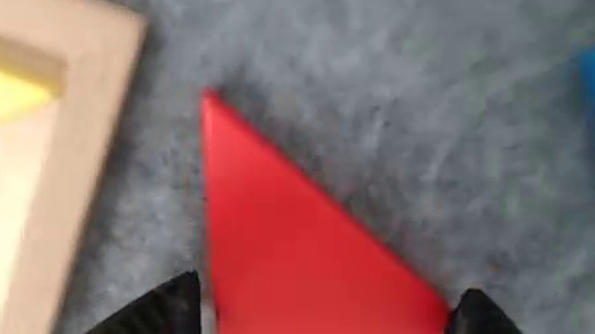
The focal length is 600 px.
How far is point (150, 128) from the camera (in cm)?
11.1
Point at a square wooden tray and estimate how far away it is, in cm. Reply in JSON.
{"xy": [70, 40], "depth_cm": 9.7}
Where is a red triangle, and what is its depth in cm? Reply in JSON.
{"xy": [321, 312], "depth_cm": 11.5}
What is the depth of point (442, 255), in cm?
11.9
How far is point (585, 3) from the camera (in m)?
0.10
